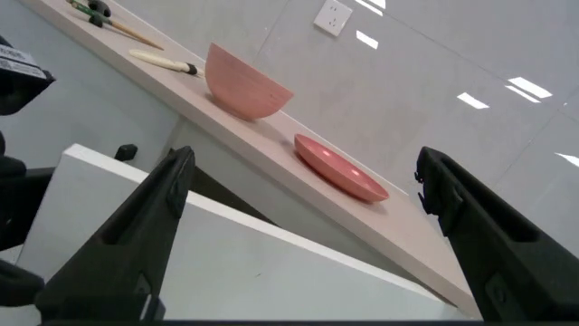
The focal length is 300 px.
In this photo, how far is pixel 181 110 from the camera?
1.128ft

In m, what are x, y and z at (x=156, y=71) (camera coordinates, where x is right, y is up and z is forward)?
(-0.171, 0.125, 0.387)

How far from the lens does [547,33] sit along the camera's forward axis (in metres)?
0.694

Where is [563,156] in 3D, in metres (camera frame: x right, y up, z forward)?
(0.698, 0.024, 0.724)

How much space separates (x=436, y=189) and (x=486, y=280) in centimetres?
3.6

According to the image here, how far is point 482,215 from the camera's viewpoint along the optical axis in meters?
0.081

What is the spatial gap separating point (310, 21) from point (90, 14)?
0.598 meters

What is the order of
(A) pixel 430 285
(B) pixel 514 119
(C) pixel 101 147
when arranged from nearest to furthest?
(A) pixel 430 285 → (C) pixel 101 147 → (B) pixel 514 119

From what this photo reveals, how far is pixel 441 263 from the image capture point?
32.1 cm

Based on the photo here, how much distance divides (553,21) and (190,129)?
0.880m

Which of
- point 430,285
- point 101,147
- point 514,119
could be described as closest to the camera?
point 430,285

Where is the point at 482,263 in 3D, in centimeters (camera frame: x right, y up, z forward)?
(5.5, -2.7, 8.1)

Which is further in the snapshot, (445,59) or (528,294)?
(445,59)

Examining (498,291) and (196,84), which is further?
(196,84)

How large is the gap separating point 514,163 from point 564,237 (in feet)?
0.757

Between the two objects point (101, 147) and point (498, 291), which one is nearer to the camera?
point (498, 291)

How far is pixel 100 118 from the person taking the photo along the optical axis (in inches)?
15.59

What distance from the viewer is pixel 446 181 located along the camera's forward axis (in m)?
0.100

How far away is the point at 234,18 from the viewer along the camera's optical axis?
0.938 metres

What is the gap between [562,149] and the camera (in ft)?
2.370

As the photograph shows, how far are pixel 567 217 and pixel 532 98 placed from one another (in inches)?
12.63

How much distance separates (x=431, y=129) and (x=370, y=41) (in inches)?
11.78

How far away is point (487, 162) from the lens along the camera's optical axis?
77.5 centimetres
